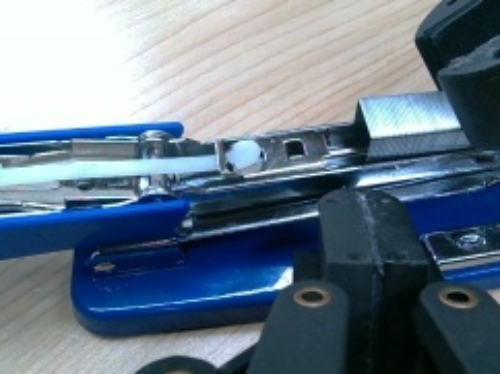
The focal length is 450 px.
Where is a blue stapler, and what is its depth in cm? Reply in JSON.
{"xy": [182, 215], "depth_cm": 9.6}
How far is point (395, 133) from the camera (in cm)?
10.1
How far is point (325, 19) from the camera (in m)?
0.19
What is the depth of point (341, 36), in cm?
18.5
